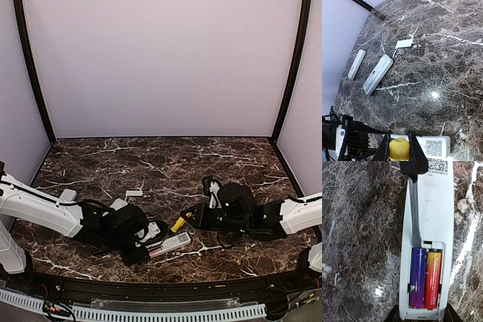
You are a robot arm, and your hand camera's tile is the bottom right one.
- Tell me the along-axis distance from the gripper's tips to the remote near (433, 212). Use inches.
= 0.8
